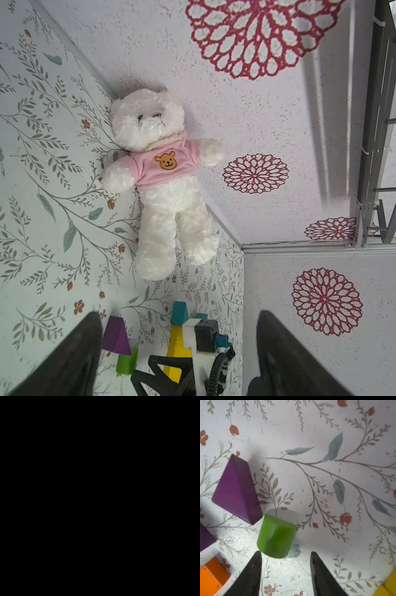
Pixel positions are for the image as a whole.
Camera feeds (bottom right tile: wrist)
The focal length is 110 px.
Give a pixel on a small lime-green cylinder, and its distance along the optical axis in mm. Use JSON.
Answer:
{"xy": [275, 536], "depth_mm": 97}

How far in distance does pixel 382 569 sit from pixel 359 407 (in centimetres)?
15.0

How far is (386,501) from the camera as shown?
0.381 feet

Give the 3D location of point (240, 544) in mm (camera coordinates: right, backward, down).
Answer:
(-65, -118, 48)

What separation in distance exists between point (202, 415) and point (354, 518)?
191 mm

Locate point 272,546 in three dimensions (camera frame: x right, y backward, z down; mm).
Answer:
(-24, -98, 41)

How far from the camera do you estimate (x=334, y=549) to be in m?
0.119

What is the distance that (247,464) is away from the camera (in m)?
0.109

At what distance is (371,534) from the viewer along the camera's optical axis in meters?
0.118

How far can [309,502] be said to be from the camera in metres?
0.115

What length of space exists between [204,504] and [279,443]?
0.107 meters

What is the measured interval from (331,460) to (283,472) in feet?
0.161

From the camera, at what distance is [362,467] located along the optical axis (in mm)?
114

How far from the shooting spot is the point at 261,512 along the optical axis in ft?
0.369

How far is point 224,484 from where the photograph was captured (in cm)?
8.3
